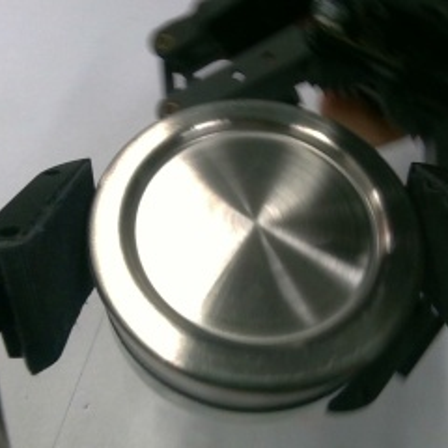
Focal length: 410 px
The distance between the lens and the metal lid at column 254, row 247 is 85 mm.
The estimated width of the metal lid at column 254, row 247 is 69 mm.
